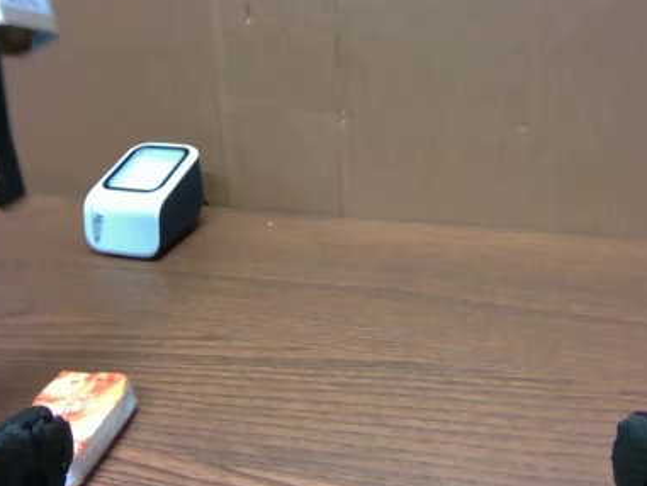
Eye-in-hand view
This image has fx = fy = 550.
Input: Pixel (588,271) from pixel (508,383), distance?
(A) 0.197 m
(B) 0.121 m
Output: A
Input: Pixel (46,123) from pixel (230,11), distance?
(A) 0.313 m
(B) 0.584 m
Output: A
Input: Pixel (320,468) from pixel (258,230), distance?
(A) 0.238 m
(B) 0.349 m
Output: B
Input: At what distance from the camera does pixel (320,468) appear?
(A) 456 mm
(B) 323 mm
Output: B
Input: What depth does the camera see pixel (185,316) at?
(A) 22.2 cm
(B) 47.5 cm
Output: B
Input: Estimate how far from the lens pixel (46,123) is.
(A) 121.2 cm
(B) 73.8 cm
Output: B
